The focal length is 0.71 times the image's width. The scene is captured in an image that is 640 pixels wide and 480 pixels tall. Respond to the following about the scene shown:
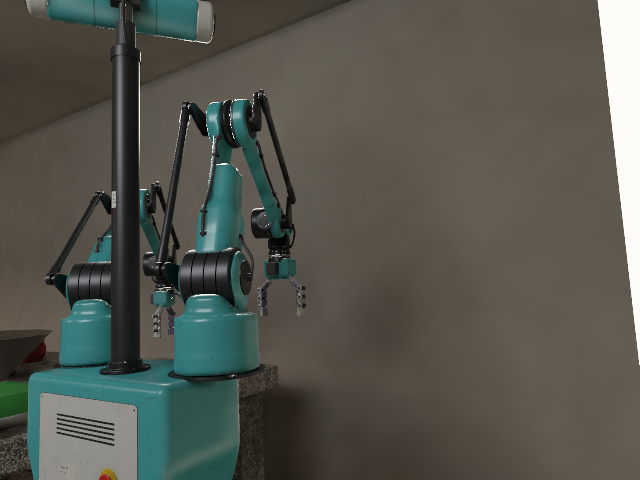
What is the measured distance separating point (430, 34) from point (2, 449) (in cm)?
186.8

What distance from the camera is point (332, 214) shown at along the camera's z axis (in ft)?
6.572

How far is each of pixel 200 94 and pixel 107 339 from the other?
5.996ft

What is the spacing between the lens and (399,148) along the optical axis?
73.18 inches

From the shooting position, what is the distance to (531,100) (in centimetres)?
161.0

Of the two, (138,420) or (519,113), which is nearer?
(138,420)

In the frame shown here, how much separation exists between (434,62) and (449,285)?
869mm

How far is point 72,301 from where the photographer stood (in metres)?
0.978

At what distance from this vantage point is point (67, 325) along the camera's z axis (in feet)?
3.145

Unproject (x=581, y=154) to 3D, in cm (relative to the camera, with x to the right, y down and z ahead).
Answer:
(86.1, -28.1, 151.9)

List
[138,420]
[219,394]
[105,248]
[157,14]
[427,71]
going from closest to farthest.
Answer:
[138,420] → [219,394] → [157,14] → [105,248] → [427,71]

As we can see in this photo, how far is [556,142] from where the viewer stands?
156.0cm

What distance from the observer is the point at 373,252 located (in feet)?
6.197

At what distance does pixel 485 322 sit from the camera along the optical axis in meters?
1.642

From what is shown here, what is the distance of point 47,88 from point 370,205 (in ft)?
7.018

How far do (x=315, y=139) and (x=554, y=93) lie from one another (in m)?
0.962

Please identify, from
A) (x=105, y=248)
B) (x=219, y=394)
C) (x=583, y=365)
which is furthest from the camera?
(x=583, y=365)

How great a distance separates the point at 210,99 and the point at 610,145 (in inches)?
72.66

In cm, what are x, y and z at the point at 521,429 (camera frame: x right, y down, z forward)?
(68.1, 64.0, 155.9)

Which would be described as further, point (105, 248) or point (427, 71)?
point (427, 71)

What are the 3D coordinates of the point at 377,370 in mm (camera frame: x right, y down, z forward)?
(230, 522, 1846)

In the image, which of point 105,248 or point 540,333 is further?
point 540,333

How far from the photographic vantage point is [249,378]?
1607mm
